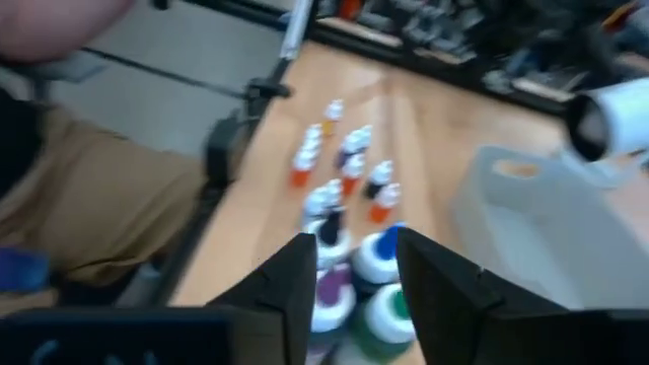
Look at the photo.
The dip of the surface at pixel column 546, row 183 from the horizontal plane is 83°.
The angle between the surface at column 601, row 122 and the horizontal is 55°.
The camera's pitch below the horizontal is 42°.
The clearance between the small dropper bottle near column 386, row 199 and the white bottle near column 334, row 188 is 3.7cm.
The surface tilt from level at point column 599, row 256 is 86°.
